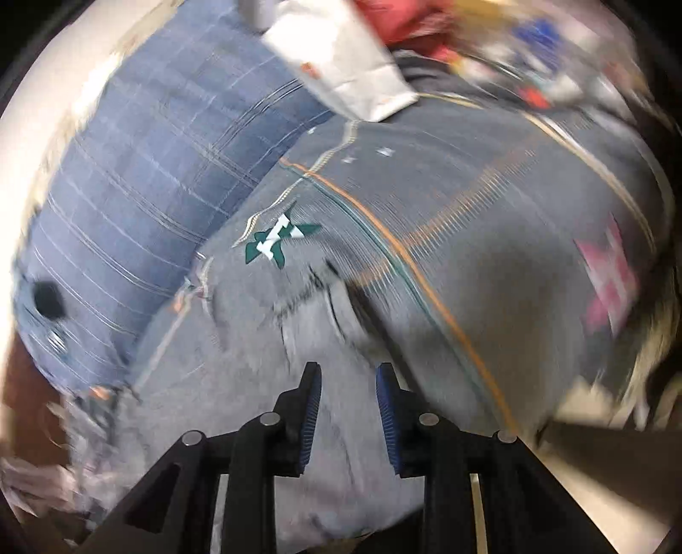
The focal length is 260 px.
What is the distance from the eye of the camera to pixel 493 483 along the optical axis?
0.167 ft

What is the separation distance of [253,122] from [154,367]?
482 mm

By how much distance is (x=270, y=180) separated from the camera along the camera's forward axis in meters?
0.387

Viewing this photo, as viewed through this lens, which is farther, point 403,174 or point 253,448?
point 403,174

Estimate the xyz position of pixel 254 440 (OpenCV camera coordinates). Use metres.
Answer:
(-0.027, 0.042, 0.067)

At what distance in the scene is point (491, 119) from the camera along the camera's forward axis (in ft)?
0.705

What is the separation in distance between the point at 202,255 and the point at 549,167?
52.0cm

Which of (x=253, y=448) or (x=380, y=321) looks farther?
(x=380, y=321)

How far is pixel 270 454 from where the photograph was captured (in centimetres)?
6.6

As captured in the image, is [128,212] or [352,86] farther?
[128,212]

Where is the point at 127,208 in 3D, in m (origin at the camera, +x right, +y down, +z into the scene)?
(-0.412, -0.167, 0.350)

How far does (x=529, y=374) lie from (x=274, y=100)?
1.585ft

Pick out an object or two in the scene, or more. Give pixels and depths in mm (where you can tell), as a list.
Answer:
- grey pants [273,362]: 239 mm
- pink motif [610,281]
- white paper bag [341,64]
- bedspread [490,213]: 192 mm
- green motif [277,243]: 295 mm

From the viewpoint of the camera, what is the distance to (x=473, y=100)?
9.12 inches

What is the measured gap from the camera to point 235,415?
9.46 inches

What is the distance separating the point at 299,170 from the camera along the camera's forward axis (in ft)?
1.138

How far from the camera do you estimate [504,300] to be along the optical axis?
16.6 centimetres

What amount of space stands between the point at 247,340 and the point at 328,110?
1.266 feet
